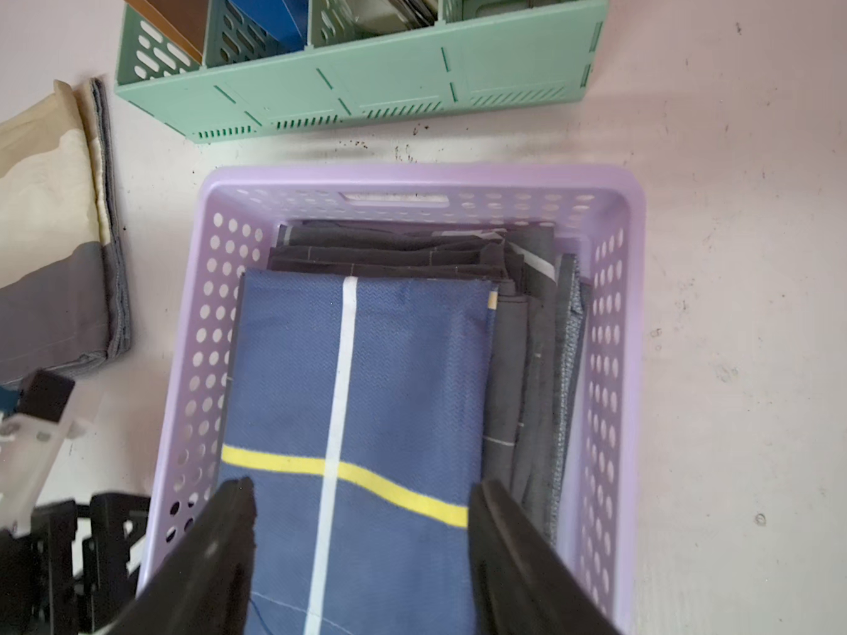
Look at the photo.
[request] How far the fingers are from the blue cloth at (396, 591)? Answer in m.
[reply] 0.151 metres
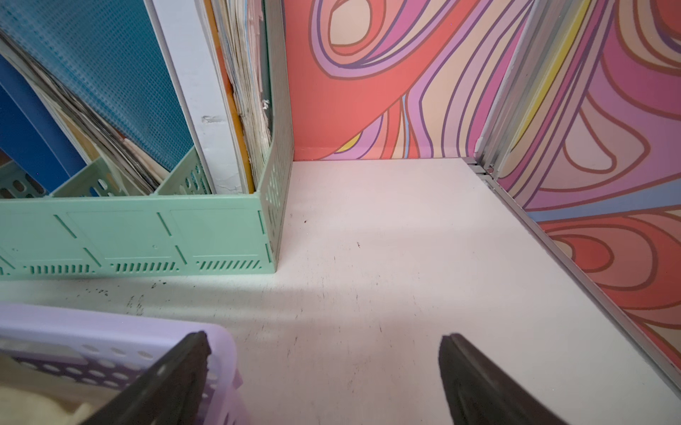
[request] How far the fingers are from the mint-green file holder at (164, 233)? Answer in m.
[reply] 0.188 metres
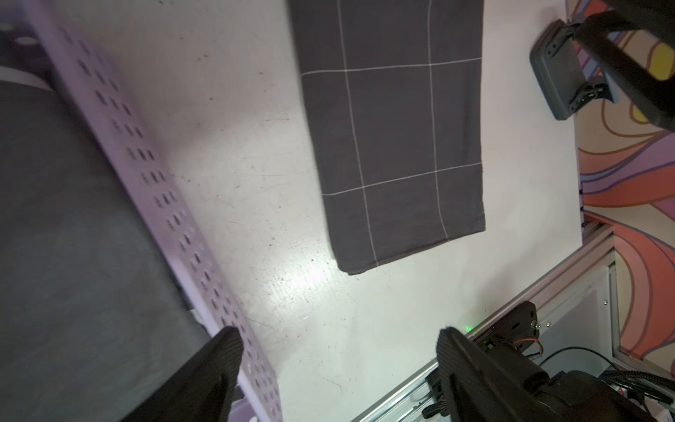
[request] How far the fingers are from the dark checked cloth at (390, 56)? Answer in m.
[reply] 0.231 metres
